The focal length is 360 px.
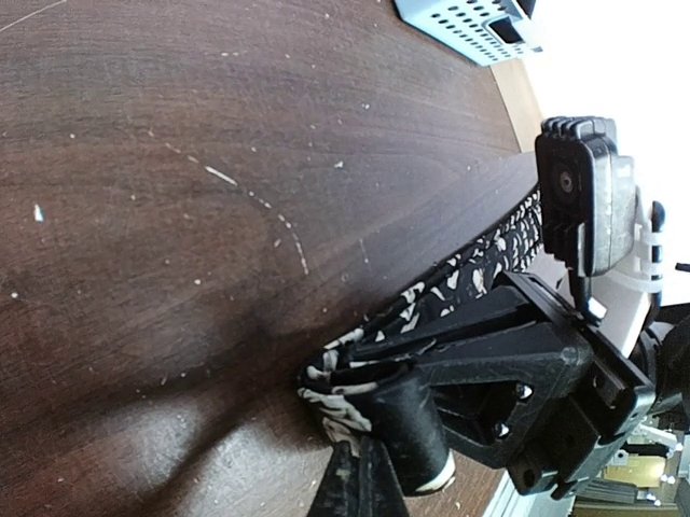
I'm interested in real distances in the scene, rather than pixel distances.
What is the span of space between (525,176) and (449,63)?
22.2cm

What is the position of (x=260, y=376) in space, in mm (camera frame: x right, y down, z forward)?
(-32, 36, 116)

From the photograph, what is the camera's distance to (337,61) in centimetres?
16.7

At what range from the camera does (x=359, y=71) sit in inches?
7.11

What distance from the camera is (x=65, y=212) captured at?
2.90 inches

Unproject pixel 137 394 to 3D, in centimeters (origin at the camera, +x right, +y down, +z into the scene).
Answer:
(-6.0, 3.5, 8.4)

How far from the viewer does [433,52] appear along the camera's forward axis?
268 millimetres

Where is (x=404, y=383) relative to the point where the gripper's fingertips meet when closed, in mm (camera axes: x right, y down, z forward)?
(14, -19, 8)

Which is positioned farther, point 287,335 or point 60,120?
point 287,335

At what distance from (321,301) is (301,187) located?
1.79 inches

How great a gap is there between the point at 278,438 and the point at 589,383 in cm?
11.7

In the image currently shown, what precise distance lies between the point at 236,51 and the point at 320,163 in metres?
0.060

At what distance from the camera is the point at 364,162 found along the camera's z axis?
0.173 metres

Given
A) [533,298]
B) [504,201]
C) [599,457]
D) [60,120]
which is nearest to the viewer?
[60,120]

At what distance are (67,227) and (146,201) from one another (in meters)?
0.025

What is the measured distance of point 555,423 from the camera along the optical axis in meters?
0.119

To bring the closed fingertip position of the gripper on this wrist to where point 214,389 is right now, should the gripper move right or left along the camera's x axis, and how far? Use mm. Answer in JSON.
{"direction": "left", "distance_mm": 44}

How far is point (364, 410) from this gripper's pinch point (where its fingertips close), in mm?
13

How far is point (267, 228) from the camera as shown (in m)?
0.126

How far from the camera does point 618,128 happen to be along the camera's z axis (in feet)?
0.301

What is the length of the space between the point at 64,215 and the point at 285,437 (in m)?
0.101

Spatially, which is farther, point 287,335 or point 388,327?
point 388,327

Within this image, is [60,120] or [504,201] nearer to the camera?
[60,120]

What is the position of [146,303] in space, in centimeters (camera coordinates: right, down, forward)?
(-5.8, 1.0, 9.0)

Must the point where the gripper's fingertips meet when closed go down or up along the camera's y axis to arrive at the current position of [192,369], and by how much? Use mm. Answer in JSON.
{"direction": "up", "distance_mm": 22}

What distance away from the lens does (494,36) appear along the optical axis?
0.268 meters

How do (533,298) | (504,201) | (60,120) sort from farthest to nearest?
1. (504,201)
2. (533,298)
3. (60,120)
